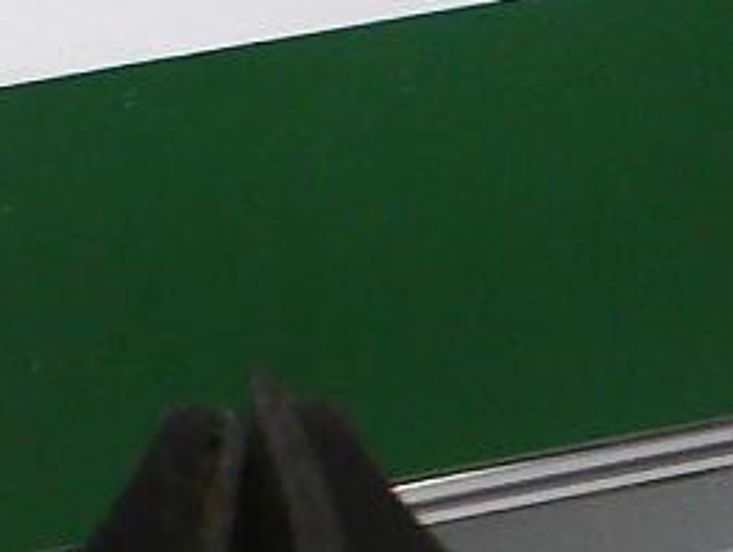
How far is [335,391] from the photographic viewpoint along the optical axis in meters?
0.334

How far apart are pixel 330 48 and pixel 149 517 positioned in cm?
31.6

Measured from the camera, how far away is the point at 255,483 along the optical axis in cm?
11.5

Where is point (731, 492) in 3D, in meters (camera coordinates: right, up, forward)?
(0.101, -0.059, 0.398)

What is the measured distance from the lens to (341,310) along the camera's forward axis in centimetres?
34.7

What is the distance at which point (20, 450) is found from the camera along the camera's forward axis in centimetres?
32.1

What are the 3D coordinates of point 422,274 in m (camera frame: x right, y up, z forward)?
(0.014, 0.000, 0.355)

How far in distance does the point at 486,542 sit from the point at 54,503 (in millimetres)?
129

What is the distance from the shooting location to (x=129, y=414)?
0.328 metres

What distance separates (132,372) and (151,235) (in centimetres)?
4.2

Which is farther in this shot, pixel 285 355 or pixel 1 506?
pixel 285 355

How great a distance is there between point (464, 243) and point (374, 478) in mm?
260

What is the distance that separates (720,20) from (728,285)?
3.82 inches

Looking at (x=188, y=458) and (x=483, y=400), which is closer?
(x=188, y=458)

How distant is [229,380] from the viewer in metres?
0.335

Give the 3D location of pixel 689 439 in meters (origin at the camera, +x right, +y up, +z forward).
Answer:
(0.075, -0.038, 0.333)

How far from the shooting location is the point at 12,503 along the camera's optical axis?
1.028ft

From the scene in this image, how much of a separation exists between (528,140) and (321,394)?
0.099m

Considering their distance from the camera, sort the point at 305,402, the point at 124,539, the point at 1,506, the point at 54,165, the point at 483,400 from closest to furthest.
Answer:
the point at 124,539, the point at 305,402, the point at 1,506, the point at 483,400, the point at 54,165

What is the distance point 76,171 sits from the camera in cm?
37.2

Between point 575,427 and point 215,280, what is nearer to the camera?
point 575,427

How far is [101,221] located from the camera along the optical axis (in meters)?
0.363

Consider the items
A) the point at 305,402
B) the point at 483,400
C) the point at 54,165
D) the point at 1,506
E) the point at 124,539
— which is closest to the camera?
the point at 124,539
